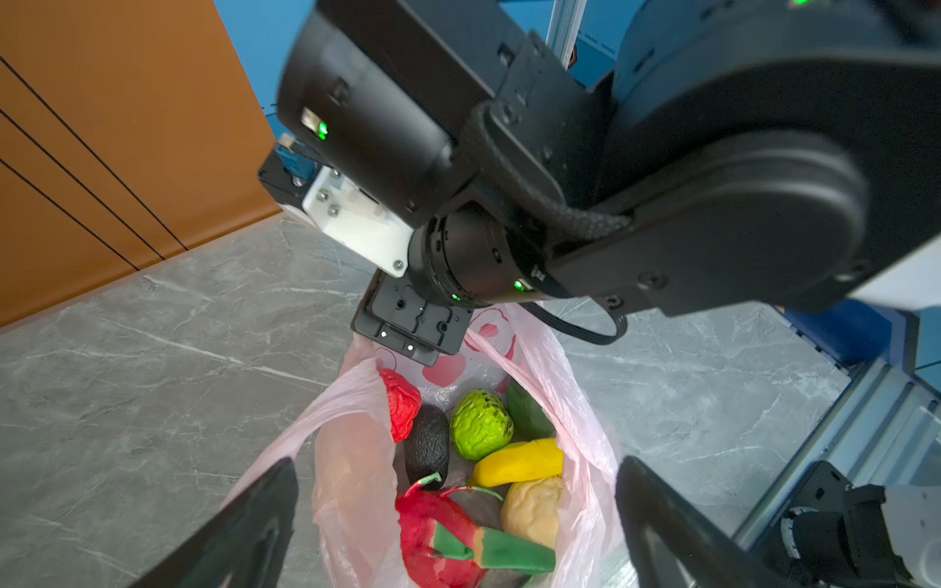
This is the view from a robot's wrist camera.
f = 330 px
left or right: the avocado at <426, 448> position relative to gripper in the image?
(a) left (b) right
a
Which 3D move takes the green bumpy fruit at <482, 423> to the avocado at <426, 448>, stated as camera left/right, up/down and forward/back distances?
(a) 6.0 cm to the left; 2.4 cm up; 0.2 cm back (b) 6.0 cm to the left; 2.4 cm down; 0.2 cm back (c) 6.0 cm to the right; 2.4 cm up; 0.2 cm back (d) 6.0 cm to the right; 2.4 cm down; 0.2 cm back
b
